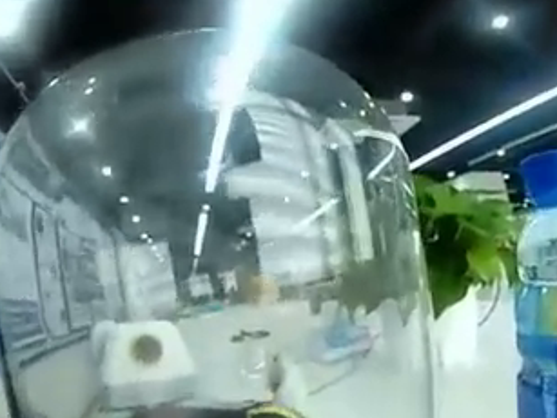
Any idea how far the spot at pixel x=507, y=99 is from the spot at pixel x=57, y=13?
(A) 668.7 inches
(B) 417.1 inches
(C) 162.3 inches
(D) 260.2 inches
C
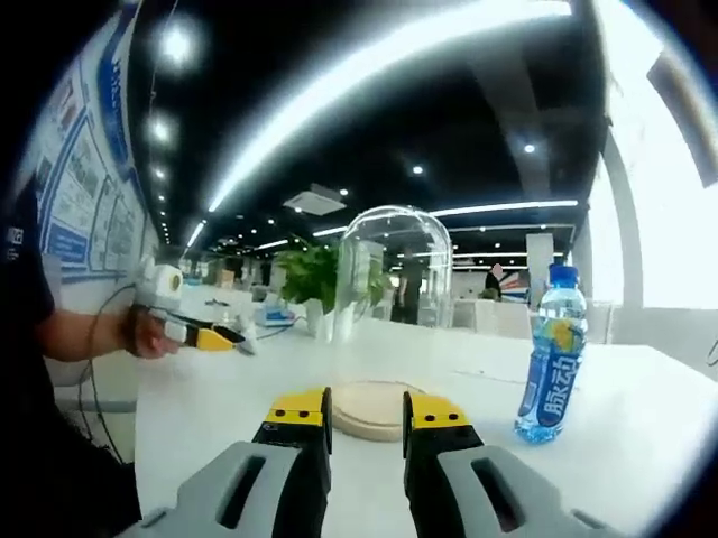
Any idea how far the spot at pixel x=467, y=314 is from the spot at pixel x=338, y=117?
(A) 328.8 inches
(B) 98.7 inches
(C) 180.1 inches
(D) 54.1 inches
B
